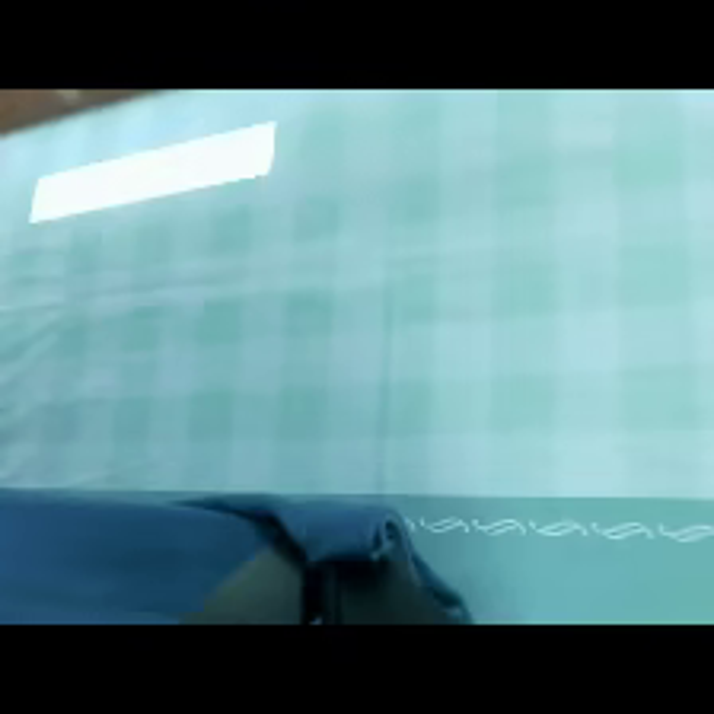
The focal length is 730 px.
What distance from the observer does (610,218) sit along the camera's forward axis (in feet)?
1.570

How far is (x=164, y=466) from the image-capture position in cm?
57.8

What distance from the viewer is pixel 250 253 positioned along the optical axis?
593mm

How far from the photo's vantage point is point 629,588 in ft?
1.366

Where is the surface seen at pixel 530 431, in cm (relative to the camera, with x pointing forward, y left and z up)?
(46.7, -14.1, -2.3)

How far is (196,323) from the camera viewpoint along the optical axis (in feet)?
1.968

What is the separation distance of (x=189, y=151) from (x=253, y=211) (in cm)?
9.8

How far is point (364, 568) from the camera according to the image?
0.156 meters

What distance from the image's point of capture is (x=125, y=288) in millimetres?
640

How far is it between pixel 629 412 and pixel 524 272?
117 millimetres

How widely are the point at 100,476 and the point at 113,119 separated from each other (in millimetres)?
341

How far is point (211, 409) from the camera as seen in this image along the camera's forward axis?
57.3 cm

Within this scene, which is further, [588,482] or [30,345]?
[30,345]

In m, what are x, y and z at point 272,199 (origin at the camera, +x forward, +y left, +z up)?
(0.595, 0.031, 0.161)

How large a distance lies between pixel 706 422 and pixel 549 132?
225 mm

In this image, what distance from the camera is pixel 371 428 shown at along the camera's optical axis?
1.683 ft

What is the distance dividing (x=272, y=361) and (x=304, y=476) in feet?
0.312

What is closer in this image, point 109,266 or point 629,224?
point 629,224

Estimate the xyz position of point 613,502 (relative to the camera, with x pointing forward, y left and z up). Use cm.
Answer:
(43.4, -18.0, -6.3)

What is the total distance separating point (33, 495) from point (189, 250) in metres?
0.250

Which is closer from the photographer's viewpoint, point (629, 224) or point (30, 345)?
point (629, 224)
